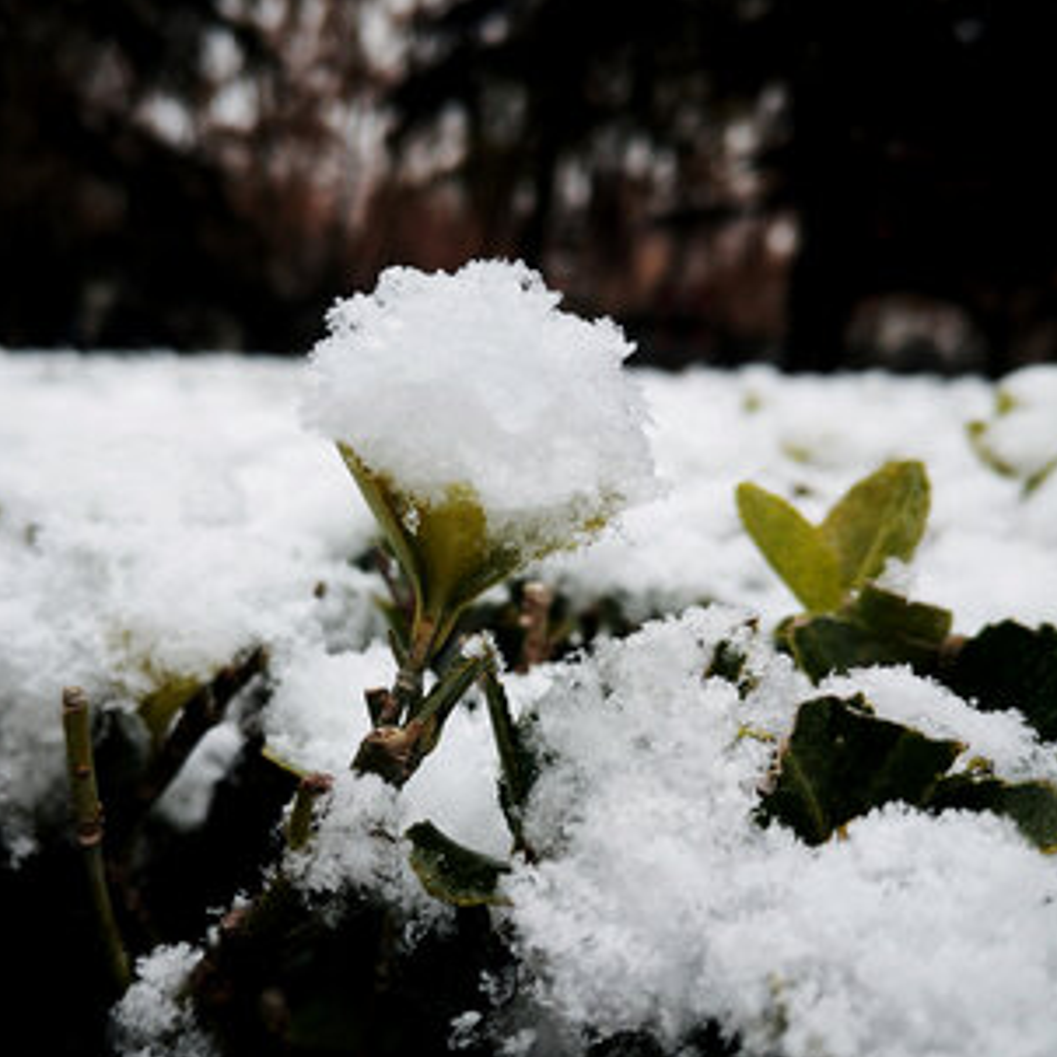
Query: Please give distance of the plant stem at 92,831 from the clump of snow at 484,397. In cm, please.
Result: 11.4cm
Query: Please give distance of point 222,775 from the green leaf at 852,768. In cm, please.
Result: 16.1cm
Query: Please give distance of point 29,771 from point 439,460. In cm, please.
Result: 13.5cm
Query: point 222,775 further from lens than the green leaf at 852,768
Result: yes
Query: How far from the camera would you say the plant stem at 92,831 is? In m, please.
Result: 0.225m
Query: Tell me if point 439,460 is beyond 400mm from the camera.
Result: no
